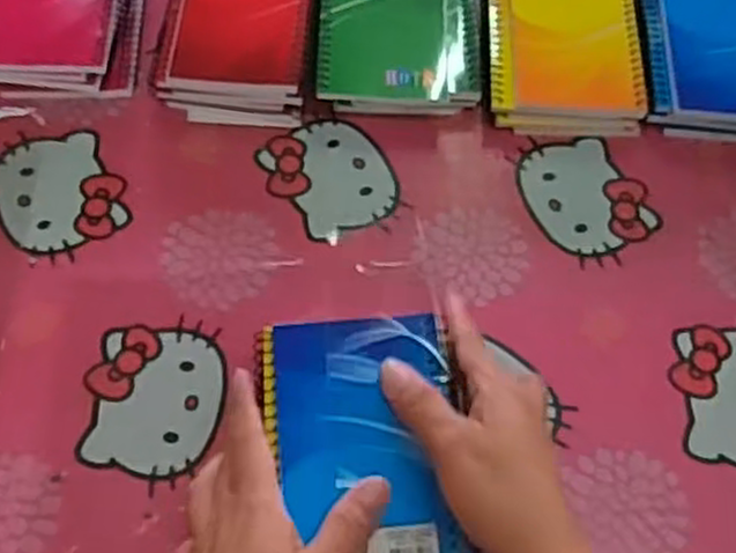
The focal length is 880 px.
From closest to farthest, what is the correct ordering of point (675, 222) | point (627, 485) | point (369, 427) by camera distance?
point (369, 427) → point (627, 485) → point (675, 222)

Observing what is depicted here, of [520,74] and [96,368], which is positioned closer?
[96,368]

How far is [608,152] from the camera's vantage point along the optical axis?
0.550 m

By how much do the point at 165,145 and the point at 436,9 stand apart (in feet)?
0.633

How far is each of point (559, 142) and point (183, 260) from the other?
24.5cm

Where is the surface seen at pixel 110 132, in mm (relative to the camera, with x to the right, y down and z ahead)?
(-160, -89, 538)

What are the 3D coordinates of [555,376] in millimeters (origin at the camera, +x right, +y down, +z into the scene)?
(103, 54, 492)

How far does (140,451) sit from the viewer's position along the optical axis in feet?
1.521

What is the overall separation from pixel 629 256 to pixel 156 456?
0.290m

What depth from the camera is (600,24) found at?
1.819 feet

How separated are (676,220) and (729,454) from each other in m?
0.139

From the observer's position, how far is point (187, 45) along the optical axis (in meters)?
0.536

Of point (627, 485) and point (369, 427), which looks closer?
point (369, 427)

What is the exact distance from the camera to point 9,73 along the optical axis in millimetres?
526

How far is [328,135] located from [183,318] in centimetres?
14.5

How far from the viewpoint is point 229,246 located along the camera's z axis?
1.684ft

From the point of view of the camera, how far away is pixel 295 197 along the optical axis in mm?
528

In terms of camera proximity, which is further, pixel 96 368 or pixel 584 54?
pixel 584 54

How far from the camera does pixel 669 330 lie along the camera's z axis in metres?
0.505

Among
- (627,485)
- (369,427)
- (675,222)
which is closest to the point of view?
(369,427)

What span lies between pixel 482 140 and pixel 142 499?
0.940 feet

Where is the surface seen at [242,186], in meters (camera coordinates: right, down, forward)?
(-0.076, -0.055, 0.529)

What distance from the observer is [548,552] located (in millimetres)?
355
